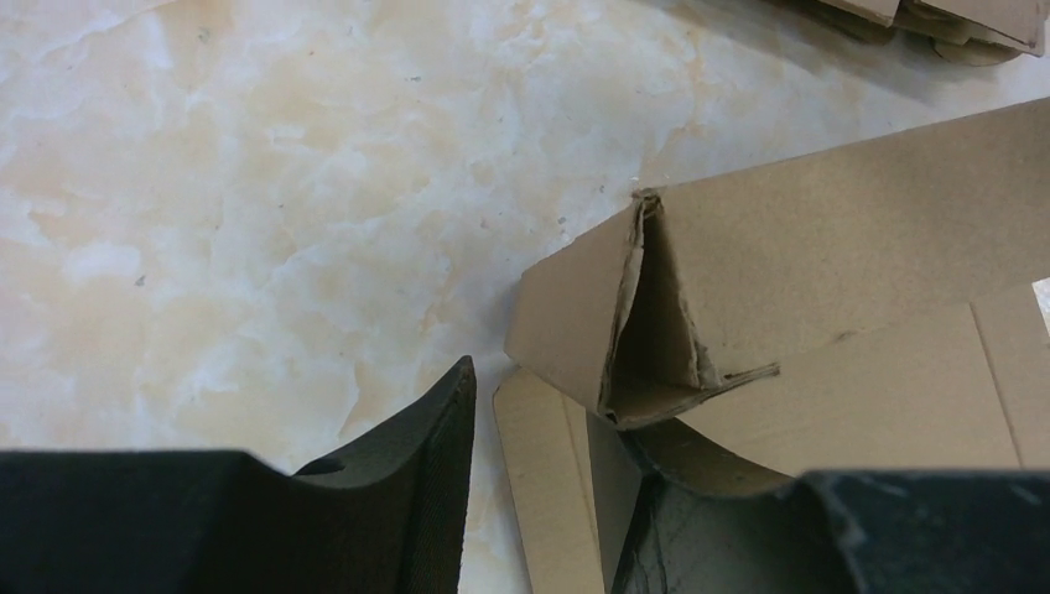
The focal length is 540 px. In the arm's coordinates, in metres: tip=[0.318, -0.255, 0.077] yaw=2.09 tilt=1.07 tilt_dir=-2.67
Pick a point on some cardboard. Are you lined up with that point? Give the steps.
Cardboard: pixel (759, 262)
Going straight down, the gripper lands at: (530, 369)
Error right in the picture ≈ 0.027 m
Error up in the picture ≈ 0.010 m
Picture right, in the arm's axes = (cos(yaw), sin(yaw)) = (cos(2.09), sin(2.09)) = (-0.496, 0.868)
Picture up, in the arm's axes = (-sin(yaw), cos(yaw)) = (-0.868, -0.496)
Move = error right × picture right + error up × picture up = 0.027 × (-0.496, 0.868) + 0.010 × (-0.868, -0.496) = (-0.022, 0.018) m
Goal = tip + move = (0.318, -0.255) + (-0.022, 0.018) = (0.296, -0.237) m
Distance to move = √((-0.022)² + 0.018²) = 0.028 m
Lined up (within 0.02 m)? 0.028 ≥ 0.02, so no
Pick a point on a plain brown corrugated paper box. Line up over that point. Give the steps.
Plain brown corrugated paper box: pixel (928, 194)
Going straight down, the gripper lands at: (530, 369)
Error right in the picture ≈ 0.058 m
Error up in the picture ≈ 0.023 m
Picture right, in the arm's axes = (cos(yaw), sin(yaw)) = (cos(2.09), sin(2.09)) = (-0.496, 0.868)
Picture up, in the arm's axes = (-sin(yaw), cos(yaw)) = (-0.868, -0.496)
Move = error right × picture right + error up × picture up = 0.058 × (-0.496, 0.868) + 0.023 × (-0.868, -0.496) = (-0.049, 0.039) m
Goal = tip + move = (0.318, -0.255) + (-0.049, 0.039) = (0.269, -0.216) m
Distance to move = √((-0.049)² + 0.039²) = 0.063 m
Already lined up (within 0.02 m)? 0.063 ≥ 0.02, so no
